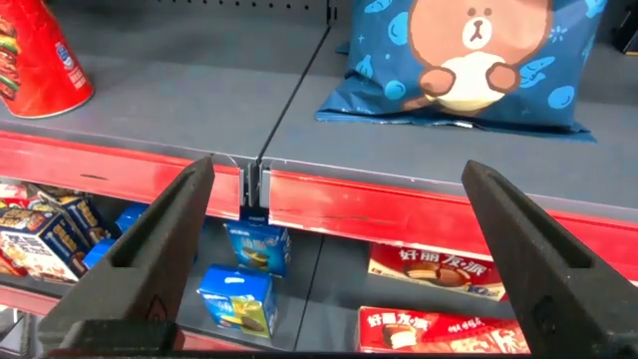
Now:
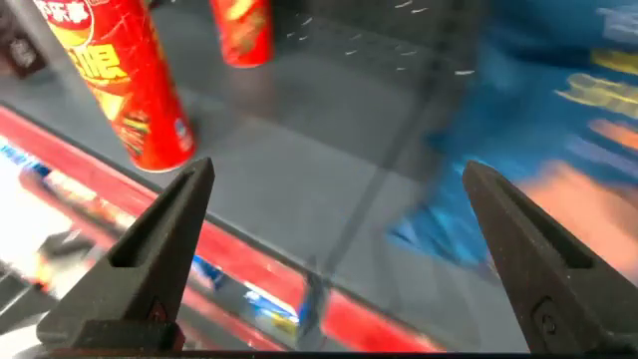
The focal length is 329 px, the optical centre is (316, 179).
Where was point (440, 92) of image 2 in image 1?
[341, 21]
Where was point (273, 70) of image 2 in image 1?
[173, 30]
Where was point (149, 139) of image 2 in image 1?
[24, 63]
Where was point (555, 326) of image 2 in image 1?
on the gripper
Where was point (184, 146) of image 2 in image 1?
[74, 81]
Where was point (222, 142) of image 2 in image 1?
[125, 84]
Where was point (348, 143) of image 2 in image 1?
[262, 64]
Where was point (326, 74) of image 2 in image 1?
[229, 25]
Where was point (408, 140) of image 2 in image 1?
[320, 53]
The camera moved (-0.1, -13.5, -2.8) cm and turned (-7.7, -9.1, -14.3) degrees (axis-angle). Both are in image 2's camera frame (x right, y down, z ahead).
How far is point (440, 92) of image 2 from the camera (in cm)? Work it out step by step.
In image 1: (341, 21)
Lens distortion: small
With the camera's turn undone = (341, 21) rotated by (7.7, 9.1, 14.3) degrees = (448, -25)
Shift in y = -25 - 92 = -117 px
Pixels from centre = -25 - 179 = -204 px
Depth = (focal length * move down - pixels from centre * move ahead) / shift = (329 * (-13.5) - (-204) * (-2.8)) / (-117) = (-4441.5 - 571.2) / (-117) = -5012.7 / (-117) = 42.8 cm
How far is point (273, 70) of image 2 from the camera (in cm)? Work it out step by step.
In image 1: (173, 30)
Lens distortion: small
With the camera's turn undone = (173, 30) rotated by (7.7, 9.1, 14.3) degrees = (270, -44)
Shift in y = -44 - 70 = -114 px
Pixels from centre = -44 - 179 = -223 px
Depth = (focal length * move down - pixels from centre * move ahead) / shift = (329 * (-13.5) - (-223) * (-2.8)) / (-114) = (-4441.5 - 624.4) / (-114) = -5065.9 / (-114) = 44.4 cm
